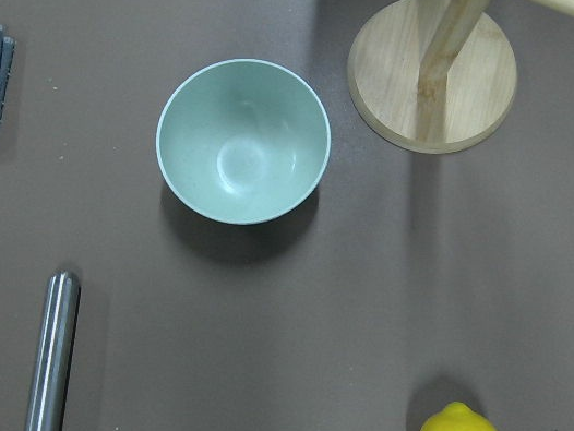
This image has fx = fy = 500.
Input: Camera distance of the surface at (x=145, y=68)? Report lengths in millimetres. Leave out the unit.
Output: 465
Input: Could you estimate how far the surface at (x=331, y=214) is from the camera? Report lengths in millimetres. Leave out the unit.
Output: 432
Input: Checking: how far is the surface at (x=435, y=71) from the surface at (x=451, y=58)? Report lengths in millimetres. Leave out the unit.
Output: 20
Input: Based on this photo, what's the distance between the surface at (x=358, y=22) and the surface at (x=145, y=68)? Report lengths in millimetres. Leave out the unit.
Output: 201
